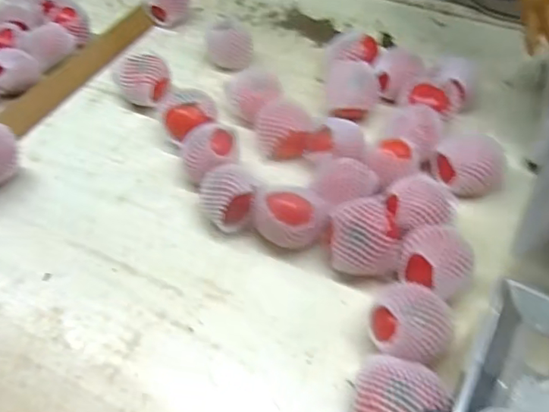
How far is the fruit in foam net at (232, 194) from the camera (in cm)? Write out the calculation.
Edges: (228, 163), (228, 233)
Actual span ≈ 9.4 cm
Span in pixels = 233 - 163 = 70 px
Focal length ≈ 540 px
Depth = focal length × actual span / span in pixels = 540 × 9.4 / 70 = 72.5 cm
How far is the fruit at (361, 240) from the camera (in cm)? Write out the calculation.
Edges: (365, 197), (365, 277)
Actual span ≈ 9.8 cm
Span in pixels = 277 - 197 = 80 px
Depth = focal length × actual span / span in pixels = 540 × 9.8 / 80 = 66.2 cm
